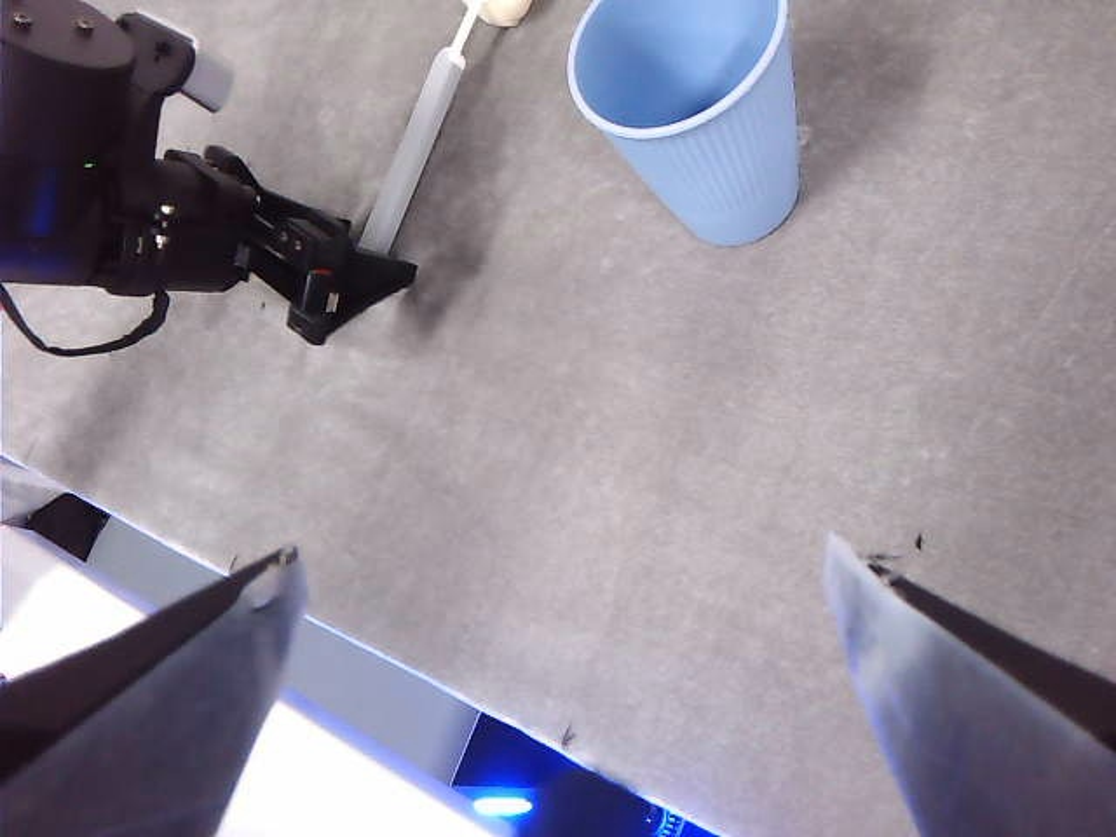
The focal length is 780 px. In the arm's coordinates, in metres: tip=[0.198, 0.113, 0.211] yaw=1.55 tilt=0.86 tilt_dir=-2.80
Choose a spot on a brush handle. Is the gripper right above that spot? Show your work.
Brush handle: at (447, 68)
Going straight down, the gripper lands at: (768, 680)
Offset right in the picture ≈ -0.147 m
Offset up in the picture ≈ 0.339 m
Picture right, in the arm's axes = (cos(yaw), sin(yaw)) = (cos(1.55), sin(1.55)) = (0.021, 1.000)
Picture up, in the arm's axes = (-sin(yaw), cos(yaw)) = (-1.000, 0.021)
Move = offset right × picture right + offset up × picture up = -0.147 × (0.021, 1.000) + 0.339 × (-1.000, 0.021) = (-0.342, -0.140) m
New position = tip + move = (0.198, 0.113) + (-0.342, -0.140) = (-0.144, -0.027) m
Distance to move = √((-0.342)² + (-0.140)²) = 0.370 m
Lined up (within 0.02 m)? 0.370 ≥ 0.02, so no
